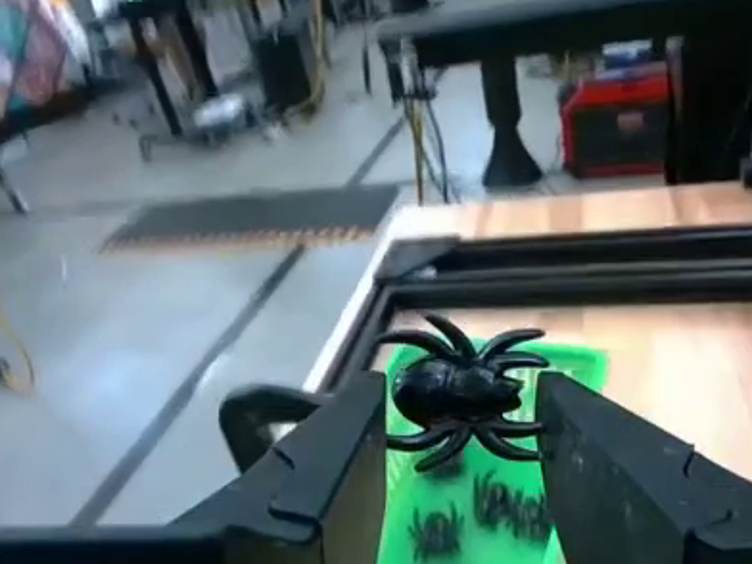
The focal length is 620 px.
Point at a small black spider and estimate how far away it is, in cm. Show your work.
Position in the image: (434, 532)
Edge pixels: (411, 535), (461, 529)
Size in pixels = √((461 − 411)² + (535 − 529)²) = 50 px
Real size ≈ 2.4 cm
Distance = focal length × real size ÷ size in pixels = 620 × 2.4 ÷ 50 = 29.8 cm
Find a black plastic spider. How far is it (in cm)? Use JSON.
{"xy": [455, 392], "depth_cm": 11.1}
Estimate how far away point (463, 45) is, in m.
0.726
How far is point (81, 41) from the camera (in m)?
4.627
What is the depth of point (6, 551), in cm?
3.5
